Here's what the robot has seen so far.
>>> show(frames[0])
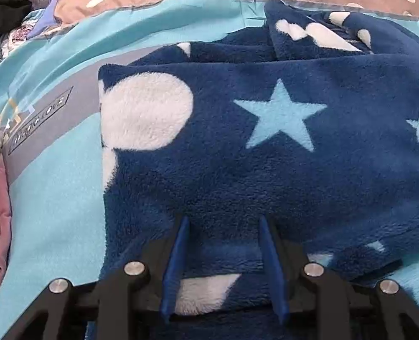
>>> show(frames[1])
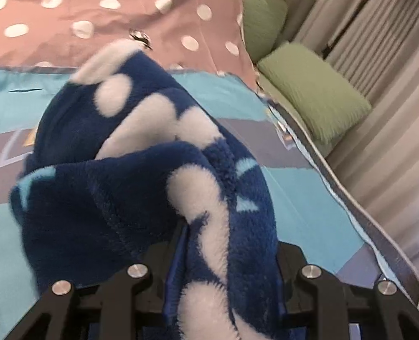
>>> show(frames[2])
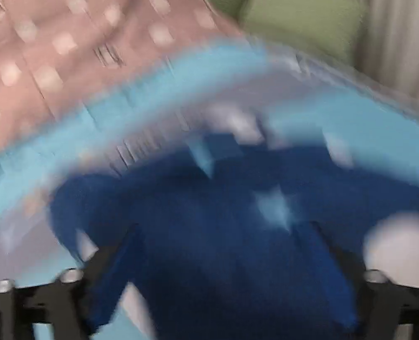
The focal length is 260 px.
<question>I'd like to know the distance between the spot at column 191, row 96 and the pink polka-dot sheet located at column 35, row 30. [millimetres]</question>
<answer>655 mm</answer>
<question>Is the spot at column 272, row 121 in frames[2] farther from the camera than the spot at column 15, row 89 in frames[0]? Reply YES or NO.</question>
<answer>NO</answer>
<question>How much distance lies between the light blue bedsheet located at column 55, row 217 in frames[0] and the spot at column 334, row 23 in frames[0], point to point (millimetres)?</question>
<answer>351 mm</answer>
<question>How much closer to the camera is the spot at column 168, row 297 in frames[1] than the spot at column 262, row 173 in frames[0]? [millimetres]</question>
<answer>51 mm</answer>
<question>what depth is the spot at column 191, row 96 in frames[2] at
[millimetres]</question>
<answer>531 mm</answer>
